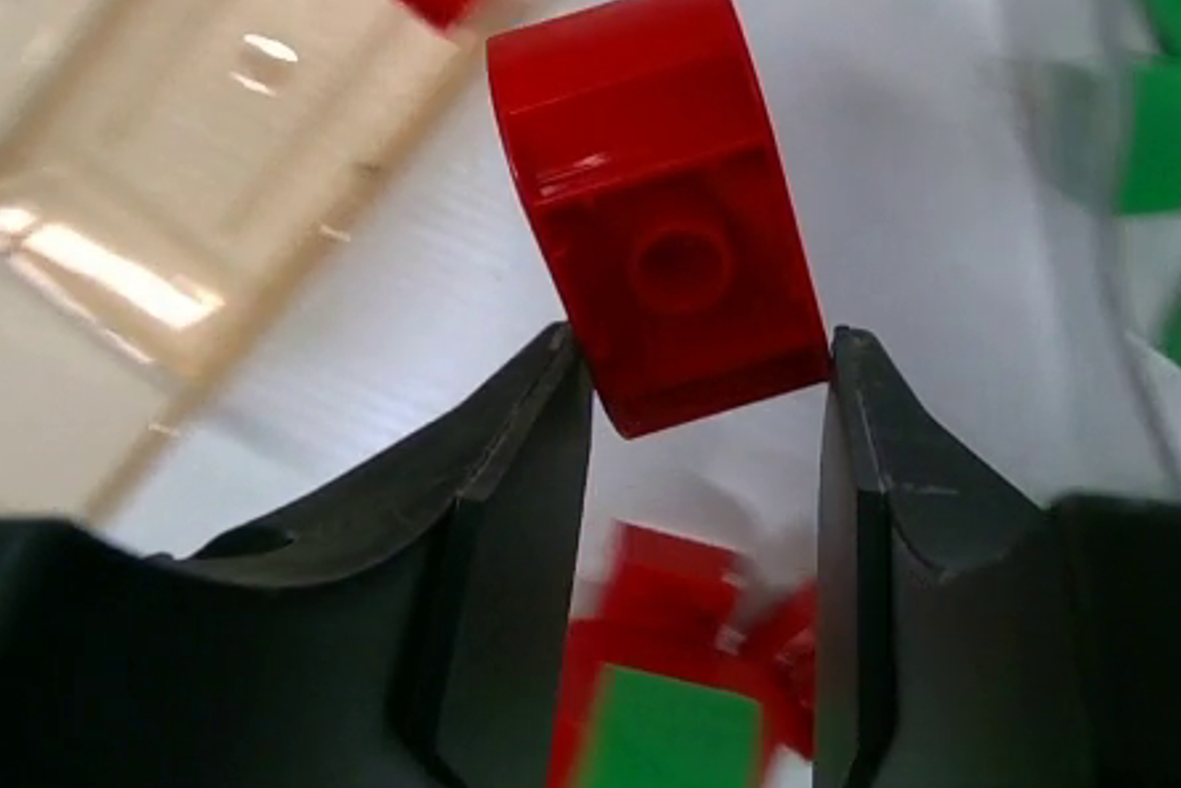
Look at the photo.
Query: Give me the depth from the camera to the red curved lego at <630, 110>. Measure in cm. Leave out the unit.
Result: 12.7
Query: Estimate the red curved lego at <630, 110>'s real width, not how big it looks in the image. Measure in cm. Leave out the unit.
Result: 3.1
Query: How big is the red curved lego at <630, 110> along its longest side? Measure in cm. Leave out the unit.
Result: 5.7
